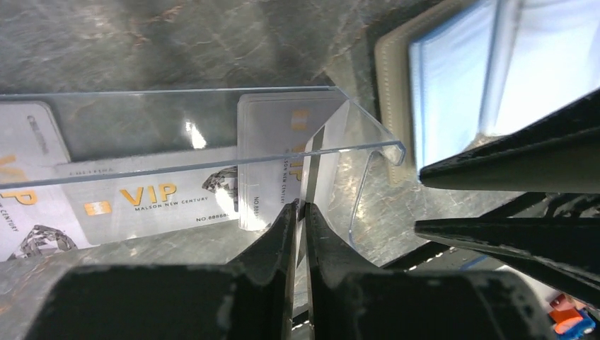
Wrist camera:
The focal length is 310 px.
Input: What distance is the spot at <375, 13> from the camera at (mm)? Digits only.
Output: 153
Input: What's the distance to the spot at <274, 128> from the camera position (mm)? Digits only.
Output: 173
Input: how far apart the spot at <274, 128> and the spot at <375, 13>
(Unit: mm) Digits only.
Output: 78
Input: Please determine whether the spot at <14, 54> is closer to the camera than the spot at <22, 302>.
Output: yes
